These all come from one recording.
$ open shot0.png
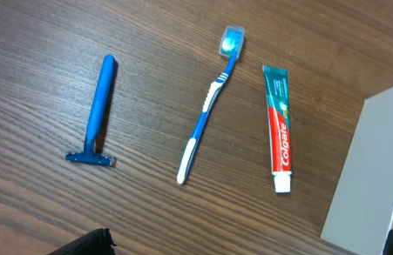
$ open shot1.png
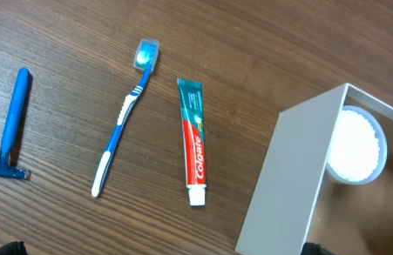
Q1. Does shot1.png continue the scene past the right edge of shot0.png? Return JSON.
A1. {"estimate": "yes"}

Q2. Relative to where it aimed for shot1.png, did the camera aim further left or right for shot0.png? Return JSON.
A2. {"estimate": "left"}

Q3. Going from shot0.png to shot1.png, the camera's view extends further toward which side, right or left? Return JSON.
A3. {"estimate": "right"}

